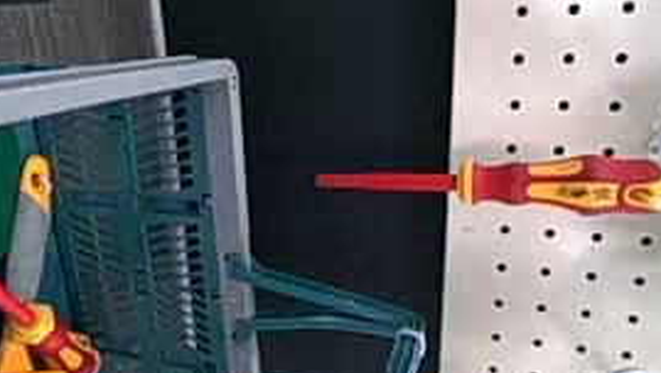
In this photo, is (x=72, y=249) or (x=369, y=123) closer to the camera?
(x=72, y=249)

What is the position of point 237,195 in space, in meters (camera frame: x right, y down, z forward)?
(-0.057, 0.005, 0.321)

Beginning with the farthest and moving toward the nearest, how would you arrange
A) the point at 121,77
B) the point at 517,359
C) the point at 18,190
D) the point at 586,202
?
1. the point at 517,359
2. the point at 18,190
3. the point at 586,202
4. the point at 121,77

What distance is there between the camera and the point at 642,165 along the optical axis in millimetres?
271

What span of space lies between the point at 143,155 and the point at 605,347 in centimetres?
34.7

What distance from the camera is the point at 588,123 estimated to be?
34.7 cm

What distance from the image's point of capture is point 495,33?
34.8 centimetres

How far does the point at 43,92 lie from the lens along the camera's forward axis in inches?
6.70

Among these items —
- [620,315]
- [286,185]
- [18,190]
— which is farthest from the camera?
[286,185]

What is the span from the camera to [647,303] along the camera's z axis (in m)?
0.366

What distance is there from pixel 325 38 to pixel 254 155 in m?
0.126

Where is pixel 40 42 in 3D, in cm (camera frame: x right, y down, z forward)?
(-20.2, -10.0, 35.9)

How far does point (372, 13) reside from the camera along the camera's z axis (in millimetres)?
420

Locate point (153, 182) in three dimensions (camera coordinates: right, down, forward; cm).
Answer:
(-11.7, -0.3, 34.7)

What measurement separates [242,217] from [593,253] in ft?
0.780

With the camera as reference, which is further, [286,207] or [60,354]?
[286,207]

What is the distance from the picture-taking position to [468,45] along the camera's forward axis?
1.166ft

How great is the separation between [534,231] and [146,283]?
0.272 meters

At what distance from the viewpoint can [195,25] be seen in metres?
0.471

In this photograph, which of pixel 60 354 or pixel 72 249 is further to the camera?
pixel 72 249

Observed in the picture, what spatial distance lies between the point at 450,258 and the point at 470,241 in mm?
20

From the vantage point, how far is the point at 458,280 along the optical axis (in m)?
0.400

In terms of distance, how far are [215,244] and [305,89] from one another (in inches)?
6.94
